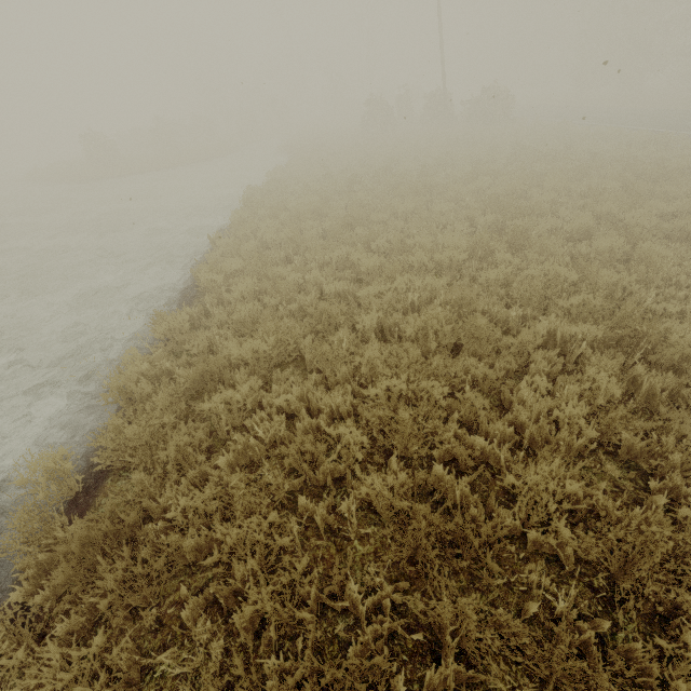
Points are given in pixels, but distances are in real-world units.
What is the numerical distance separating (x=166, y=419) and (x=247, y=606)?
7.66 ft

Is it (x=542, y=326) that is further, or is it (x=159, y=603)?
(x=542, y=326)

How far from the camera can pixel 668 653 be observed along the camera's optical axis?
7.20ft

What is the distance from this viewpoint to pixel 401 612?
275 centimetres

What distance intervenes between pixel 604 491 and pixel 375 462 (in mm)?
2251

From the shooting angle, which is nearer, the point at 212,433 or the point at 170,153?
the point at 212,433

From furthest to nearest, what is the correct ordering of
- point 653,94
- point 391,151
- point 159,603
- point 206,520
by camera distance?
point 653,94 → point 391,151 → point 206,520 → point 159,603

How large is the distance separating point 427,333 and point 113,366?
531 centimetres

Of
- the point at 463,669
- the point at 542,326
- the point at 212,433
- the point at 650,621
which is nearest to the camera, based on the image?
the point at 463,669

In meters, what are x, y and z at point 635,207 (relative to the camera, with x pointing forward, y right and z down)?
(8.27, 6.94, -3.29)

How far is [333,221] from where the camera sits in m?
9.77

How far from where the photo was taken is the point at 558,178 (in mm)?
10500

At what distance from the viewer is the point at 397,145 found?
2027 centimetres

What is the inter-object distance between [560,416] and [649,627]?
5.68 ft

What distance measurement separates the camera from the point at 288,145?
84.4 ft

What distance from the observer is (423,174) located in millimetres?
14141

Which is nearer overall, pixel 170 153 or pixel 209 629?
pixel 209 629

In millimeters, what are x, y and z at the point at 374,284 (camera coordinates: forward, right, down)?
(6457, 535, -1140)

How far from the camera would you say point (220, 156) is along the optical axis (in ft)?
96.0

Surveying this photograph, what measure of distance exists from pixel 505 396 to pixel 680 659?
2487mm

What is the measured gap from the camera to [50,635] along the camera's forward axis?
284cm
